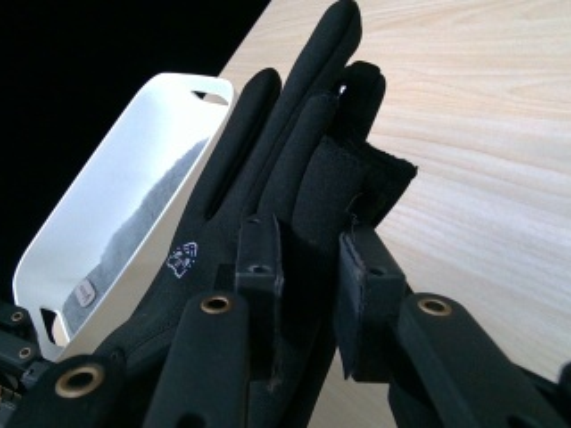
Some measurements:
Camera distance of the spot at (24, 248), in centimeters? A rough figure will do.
95 centimeters
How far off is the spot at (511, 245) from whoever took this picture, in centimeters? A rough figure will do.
23 centimeters
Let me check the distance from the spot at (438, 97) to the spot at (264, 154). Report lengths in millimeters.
245 millimeters
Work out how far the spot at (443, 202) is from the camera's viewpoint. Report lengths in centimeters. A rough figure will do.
26 centimeters
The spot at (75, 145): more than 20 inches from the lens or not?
yes
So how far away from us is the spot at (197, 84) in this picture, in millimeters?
369 millimeters
